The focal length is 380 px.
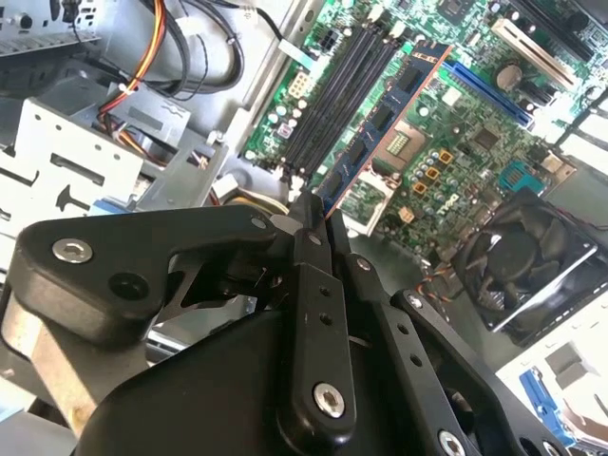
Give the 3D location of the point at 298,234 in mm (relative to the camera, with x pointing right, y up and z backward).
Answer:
(-1, -2, -119)

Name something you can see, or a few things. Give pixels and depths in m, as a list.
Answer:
- black fan (517, 261): 0.285 m

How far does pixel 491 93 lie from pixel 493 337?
201mm

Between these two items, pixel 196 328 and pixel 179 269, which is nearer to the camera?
pixel 179 269

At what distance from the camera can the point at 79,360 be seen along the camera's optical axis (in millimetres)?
62

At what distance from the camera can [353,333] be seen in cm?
9.9

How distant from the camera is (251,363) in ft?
0.23

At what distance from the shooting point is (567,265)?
24.6 centimetres

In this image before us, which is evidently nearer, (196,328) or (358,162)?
(358,162)

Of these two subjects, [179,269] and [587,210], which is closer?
[179,269]

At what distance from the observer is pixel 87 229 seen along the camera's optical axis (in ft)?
0.25

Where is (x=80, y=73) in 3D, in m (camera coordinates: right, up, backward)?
(-0.166, 0.114, -0.276)

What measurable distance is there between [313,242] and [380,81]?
244 mm

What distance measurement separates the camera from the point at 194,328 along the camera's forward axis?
0.942ft

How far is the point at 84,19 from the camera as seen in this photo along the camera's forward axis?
282mm

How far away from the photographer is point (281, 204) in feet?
1.24

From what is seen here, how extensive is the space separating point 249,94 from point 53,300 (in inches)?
11.84

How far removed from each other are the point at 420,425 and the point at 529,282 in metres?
0.25
